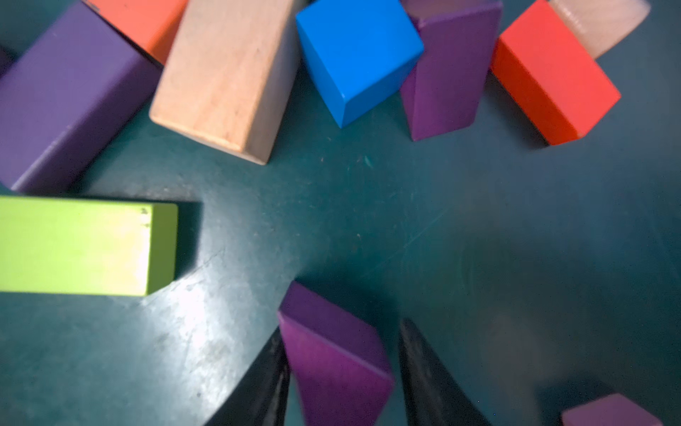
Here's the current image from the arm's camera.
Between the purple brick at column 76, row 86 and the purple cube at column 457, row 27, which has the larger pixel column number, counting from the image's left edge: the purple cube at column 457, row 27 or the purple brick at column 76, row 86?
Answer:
the purple cube
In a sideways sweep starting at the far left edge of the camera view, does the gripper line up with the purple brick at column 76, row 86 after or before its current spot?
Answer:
before
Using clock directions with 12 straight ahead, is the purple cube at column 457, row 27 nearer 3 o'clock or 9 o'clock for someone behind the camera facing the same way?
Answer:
3 o'clock
